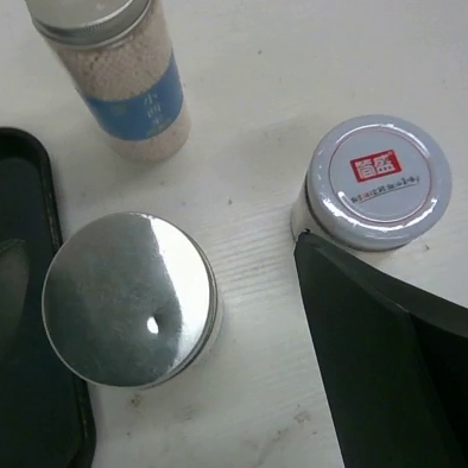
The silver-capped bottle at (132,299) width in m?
It measures about 0.059 meters.
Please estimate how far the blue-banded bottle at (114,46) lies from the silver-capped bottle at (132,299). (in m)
I get 0.115 meters.
